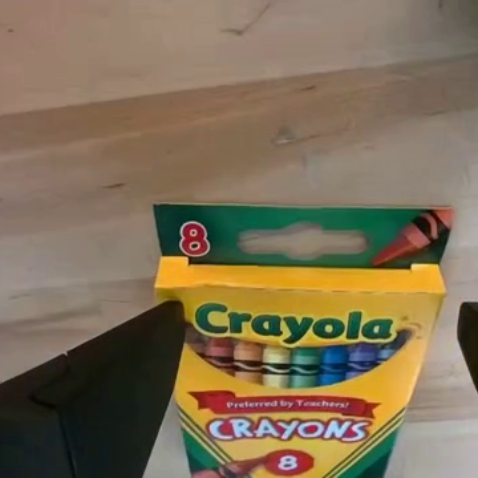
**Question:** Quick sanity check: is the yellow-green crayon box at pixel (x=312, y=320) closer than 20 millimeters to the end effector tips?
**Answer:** Yes.

